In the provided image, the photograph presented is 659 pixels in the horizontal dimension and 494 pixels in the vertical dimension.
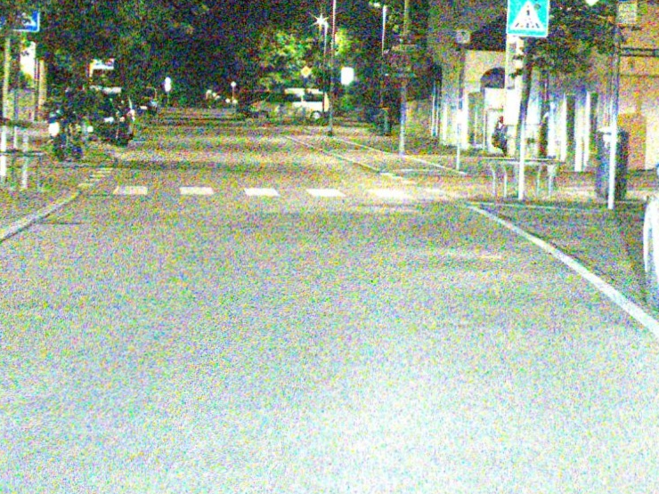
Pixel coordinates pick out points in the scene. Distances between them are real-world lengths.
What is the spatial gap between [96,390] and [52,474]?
11.4 feet

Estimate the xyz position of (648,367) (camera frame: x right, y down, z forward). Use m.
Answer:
(1.84, 0.69, 17.60)

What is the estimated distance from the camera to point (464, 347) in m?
18.9

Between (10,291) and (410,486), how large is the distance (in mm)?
12111

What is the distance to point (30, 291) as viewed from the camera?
24057 mm

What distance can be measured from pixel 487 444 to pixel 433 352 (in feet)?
15.9

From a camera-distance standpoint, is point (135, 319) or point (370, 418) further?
point (135, 319)

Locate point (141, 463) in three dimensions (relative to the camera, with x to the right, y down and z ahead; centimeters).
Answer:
(-80, 91, 1303)

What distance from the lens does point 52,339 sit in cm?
1930

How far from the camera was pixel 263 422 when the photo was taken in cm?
1471

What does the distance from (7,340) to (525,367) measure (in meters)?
3.67

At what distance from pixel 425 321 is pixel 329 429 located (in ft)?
22.4

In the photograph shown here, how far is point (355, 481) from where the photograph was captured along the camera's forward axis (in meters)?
12.4

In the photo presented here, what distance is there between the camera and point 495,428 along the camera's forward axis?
14.4 metres

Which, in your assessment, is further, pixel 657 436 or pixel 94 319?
pixel 94 319

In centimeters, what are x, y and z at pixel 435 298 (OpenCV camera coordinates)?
(82, 40, 2352)

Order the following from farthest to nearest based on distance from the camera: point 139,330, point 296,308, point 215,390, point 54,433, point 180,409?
point 296,308 → point 139,330 → point 215,390 → point 180,409 → point 54,433

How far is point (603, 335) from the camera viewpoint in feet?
64.8

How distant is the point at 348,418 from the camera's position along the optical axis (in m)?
14.7

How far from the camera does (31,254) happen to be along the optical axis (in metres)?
29.8

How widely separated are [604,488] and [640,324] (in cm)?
829

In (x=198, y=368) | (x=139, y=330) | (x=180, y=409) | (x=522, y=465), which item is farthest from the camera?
(x=139, y=330)
